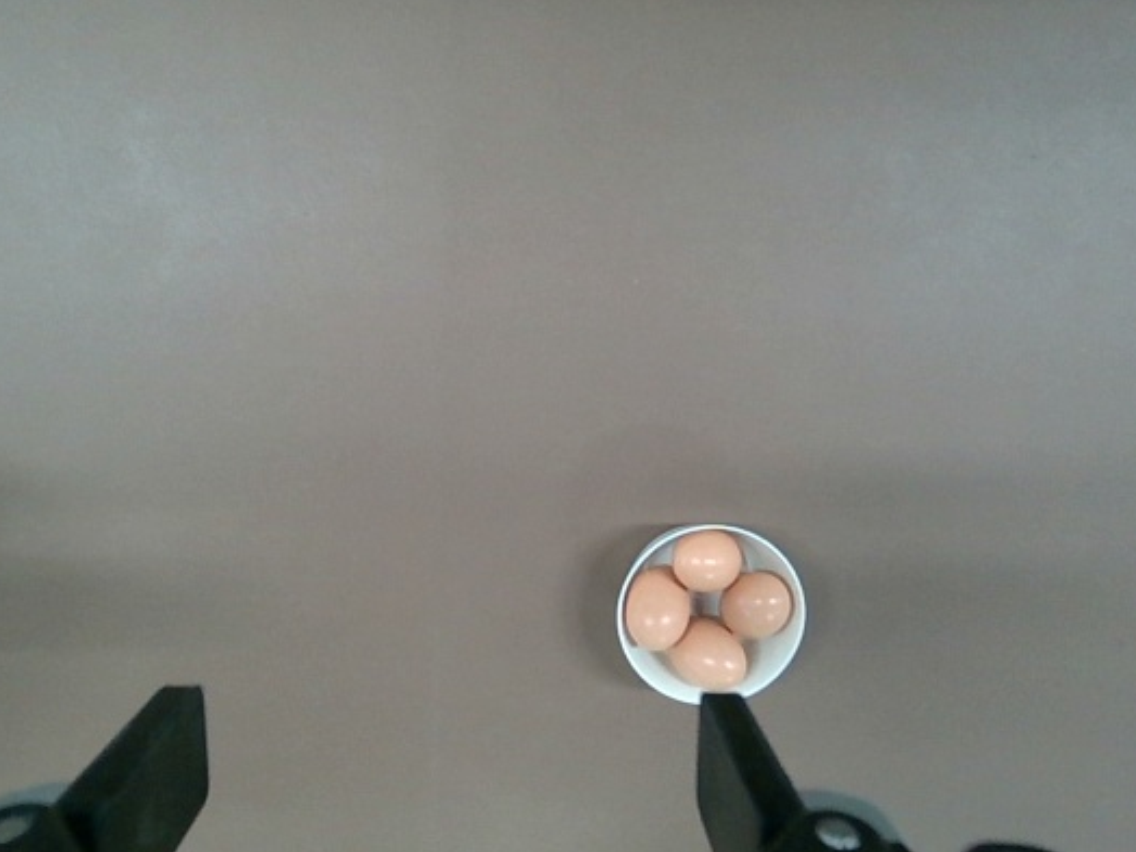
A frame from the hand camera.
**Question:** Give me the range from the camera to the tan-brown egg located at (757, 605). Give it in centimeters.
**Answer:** 52.5 cm

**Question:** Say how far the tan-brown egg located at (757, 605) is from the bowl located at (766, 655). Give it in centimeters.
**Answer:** 4.0 cm

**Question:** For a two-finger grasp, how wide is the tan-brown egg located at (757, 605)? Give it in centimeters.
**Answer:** 4.4 cm

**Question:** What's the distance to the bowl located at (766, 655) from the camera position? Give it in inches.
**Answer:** 21.3 in

